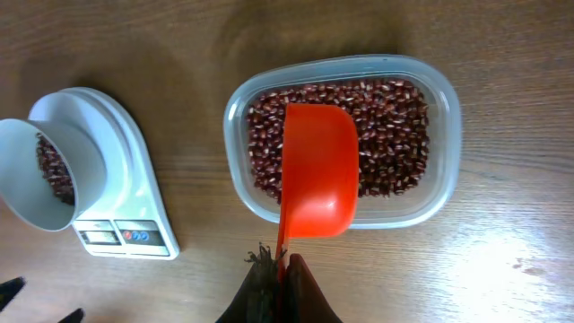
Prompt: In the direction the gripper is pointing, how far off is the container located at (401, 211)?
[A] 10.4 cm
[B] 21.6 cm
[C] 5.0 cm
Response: [A] 10.4 cm

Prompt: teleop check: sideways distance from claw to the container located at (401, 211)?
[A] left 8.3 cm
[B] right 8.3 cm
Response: [B] right 8.3 cm

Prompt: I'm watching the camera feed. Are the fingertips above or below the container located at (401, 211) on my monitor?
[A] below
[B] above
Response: [A] below

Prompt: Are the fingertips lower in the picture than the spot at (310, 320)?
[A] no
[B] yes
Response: [A] no

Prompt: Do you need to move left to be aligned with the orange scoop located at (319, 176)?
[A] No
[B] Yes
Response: [A] No

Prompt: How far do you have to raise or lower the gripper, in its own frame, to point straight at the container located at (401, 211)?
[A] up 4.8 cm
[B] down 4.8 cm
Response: [B] down 4.8 cm

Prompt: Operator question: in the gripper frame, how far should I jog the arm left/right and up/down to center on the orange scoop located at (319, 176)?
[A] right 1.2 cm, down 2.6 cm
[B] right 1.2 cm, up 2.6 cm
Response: [B] right 1.2 cm, up 2.6 cm

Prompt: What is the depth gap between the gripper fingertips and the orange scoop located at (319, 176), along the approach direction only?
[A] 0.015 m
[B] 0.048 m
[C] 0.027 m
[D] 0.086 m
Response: [A] 0.015 m

